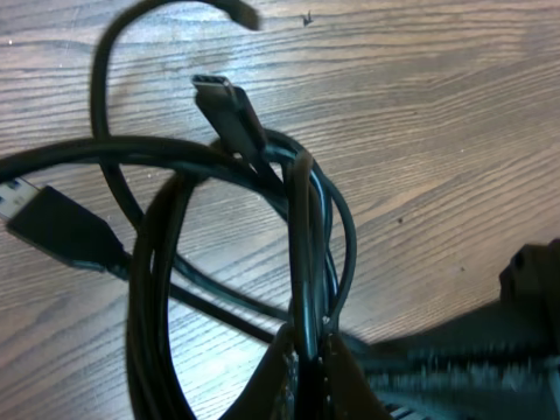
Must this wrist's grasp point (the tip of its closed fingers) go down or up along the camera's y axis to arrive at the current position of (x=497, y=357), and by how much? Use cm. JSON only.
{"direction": "down", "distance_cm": 2.0}

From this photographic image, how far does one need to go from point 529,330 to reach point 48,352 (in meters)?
0.29

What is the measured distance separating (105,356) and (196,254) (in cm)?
9.8

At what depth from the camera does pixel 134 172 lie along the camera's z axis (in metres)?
0.27

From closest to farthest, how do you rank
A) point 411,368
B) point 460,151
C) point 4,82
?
point 411,368 < point 4,82 < point 460,151

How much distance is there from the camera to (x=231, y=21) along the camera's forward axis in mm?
263

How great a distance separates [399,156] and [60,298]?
0.913 feet

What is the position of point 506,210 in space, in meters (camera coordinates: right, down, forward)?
(0.234, 0.001, 0.369)

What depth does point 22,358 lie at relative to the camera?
272mm

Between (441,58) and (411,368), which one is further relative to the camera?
(441,58)

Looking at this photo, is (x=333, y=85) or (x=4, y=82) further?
(x=333, y=85)

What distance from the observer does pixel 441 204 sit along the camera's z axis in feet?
1.13

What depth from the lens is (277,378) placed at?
66 millimetres

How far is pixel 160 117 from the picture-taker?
0.26 m

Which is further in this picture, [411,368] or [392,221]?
[392,221]

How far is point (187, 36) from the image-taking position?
258 mm

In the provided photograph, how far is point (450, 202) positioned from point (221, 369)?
0.830 feet

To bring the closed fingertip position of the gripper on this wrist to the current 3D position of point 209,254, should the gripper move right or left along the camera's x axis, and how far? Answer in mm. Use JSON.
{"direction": "left", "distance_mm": 60}

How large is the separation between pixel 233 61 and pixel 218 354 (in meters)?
0.23

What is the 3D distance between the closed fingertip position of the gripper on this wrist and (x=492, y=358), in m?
0.08

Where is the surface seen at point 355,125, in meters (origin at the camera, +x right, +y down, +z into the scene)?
(0.061, -0.069, 0.304)

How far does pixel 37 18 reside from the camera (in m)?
0.23

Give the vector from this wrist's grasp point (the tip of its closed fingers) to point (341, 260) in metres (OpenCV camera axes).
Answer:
(0.046, 0.010, 0.232)

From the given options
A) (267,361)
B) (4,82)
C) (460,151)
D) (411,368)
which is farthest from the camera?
(460,151)

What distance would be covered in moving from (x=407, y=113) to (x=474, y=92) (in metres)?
0.07

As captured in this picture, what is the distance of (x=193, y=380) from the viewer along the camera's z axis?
1.019ft

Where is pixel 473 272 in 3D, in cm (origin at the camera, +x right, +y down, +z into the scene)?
(19.9, 6.4, 37.3)
